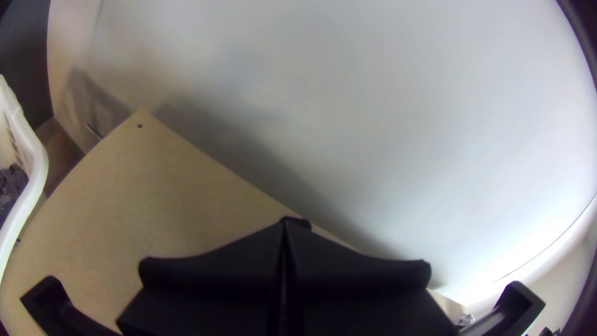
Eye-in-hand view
quick q: the point at [374, 223] farther from cam than the point at [414, 86]? (yes/no)
Yes.
how far away is the point at [410, 42] from the point at [214, 111]
(in millimetres) Digits only.
342
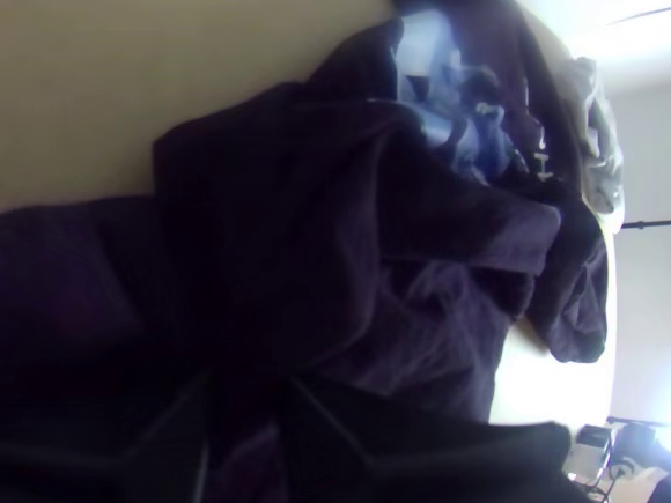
quick q: the point at [463, 88] farther from cam than the point at [93, 35]? (yes/no)
Yes.
how far away is the point at [91, 83] from the point at [463, 88]
(in millimetres) Digits only.
223
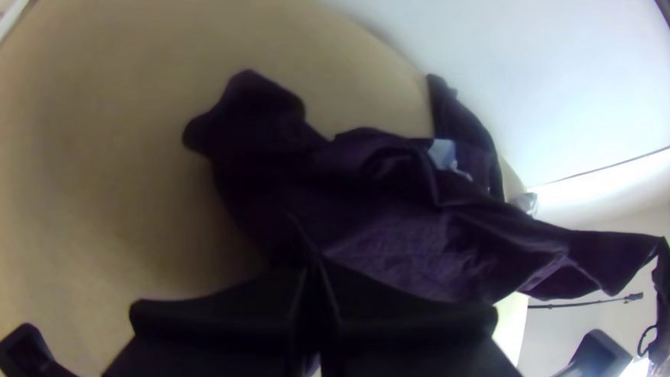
quick q: the point at [180, 261] farther from cam than the point at [283, 1]? (yes/no)
No.
how far away is the point at [283, 1] from the point at [171, 17]
(in millimetres) Digits only.
147
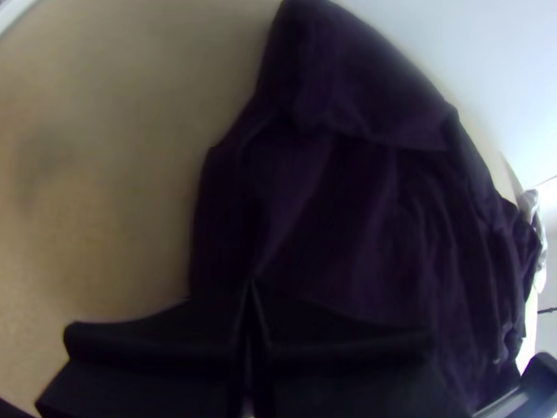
quick q: the point at [180, 59] farther from cam than the point at [37, 272]? (yes/no)
Yes.
how far away is the point at [80, 43] from the point at [180, 59]
(in millimetres) Digits only.
76
